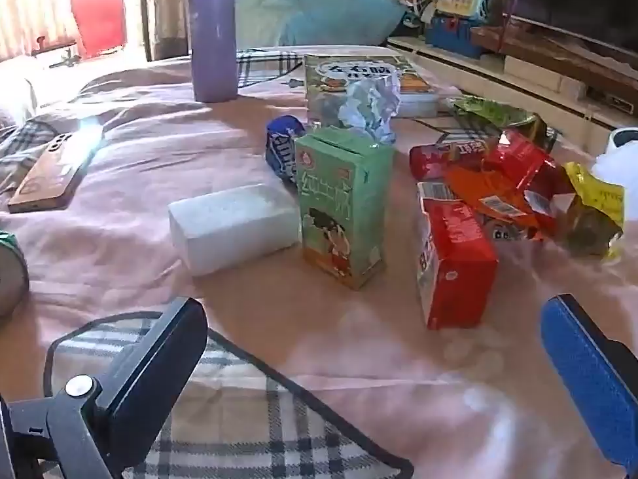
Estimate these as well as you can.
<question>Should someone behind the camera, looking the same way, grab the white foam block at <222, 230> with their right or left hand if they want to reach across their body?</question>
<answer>right</answer>
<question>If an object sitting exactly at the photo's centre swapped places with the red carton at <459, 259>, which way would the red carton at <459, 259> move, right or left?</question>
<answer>left</answer>
